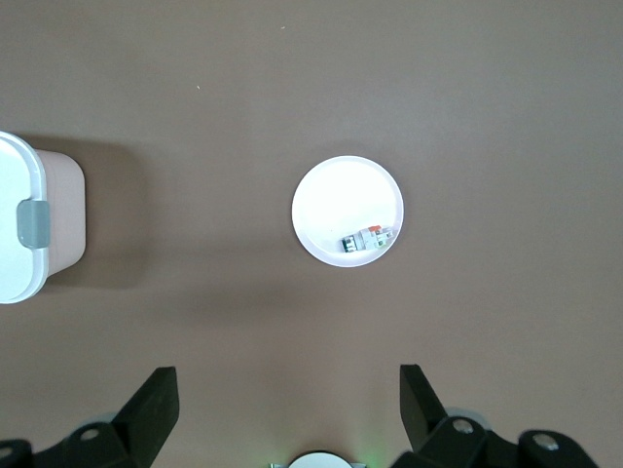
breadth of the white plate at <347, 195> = 18.5 centimeters
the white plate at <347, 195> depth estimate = 63.3 centimeters
